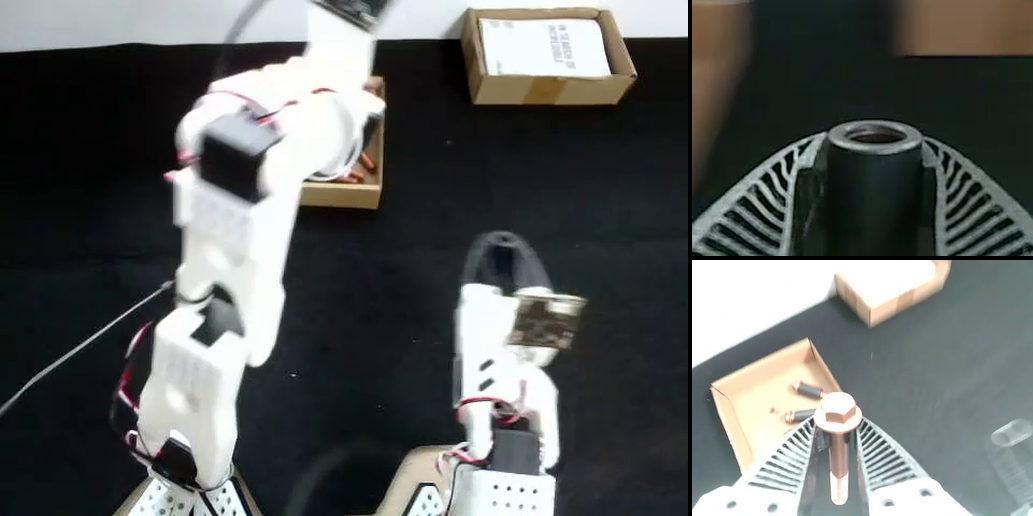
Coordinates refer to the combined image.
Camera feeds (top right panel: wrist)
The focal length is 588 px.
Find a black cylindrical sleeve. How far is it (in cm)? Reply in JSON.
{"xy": [874, 229], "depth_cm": 12.0}
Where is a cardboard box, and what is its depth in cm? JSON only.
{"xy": [1024, 23], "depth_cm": 41.6}
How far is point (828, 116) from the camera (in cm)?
36.1
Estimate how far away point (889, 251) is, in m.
0.12
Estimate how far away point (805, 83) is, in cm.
38.9
